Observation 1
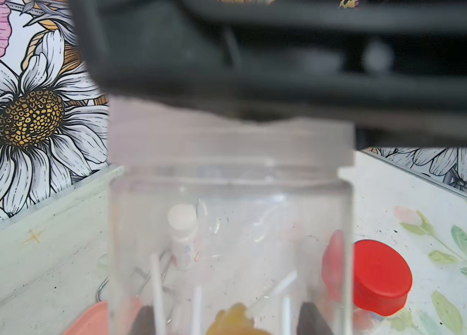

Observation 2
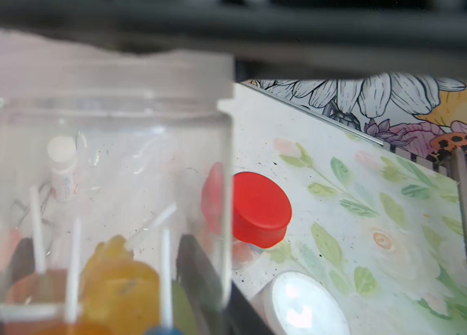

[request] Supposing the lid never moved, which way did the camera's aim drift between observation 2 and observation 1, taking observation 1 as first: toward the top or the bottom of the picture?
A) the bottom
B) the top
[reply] A)
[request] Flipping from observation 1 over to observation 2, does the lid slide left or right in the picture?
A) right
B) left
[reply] B)
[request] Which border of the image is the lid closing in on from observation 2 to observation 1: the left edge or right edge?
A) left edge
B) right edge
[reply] B)
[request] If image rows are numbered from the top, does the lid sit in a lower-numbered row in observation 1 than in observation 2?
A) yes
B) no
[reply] B)
